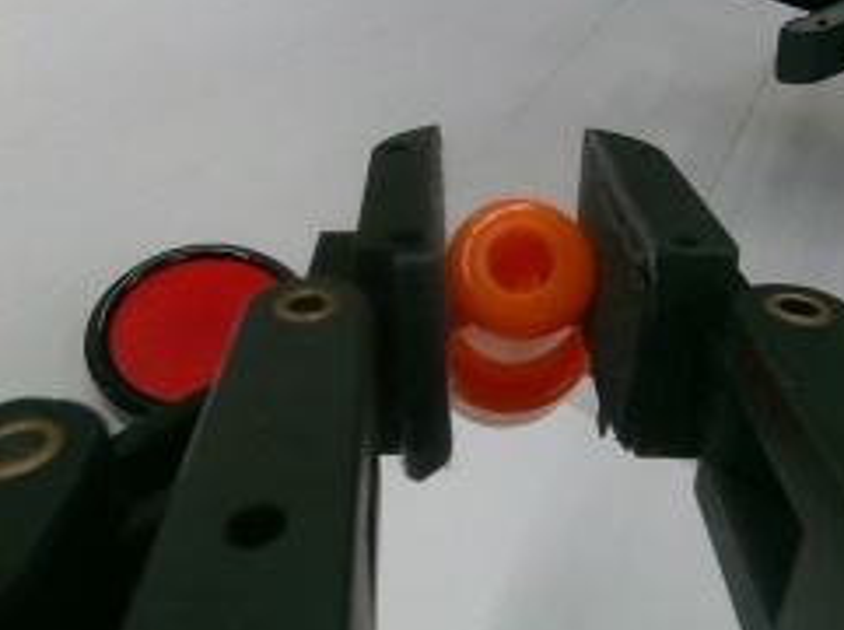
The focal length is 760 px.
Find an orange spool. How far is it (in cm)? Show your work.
Position in the image: (516, 264)
Endpoints: (520, 201), (520, 421)
Apparent size = 421 - 201 = 220 px
Physical size ~ 3.1 cm
Distance from the camera = focal length * physical size / apparent size = 760 * 3.1 / 220 = 10.7 cm
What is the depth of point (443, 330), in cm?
8.5
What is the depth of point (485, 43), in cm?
38.4
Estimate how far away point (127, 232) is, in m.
0.267
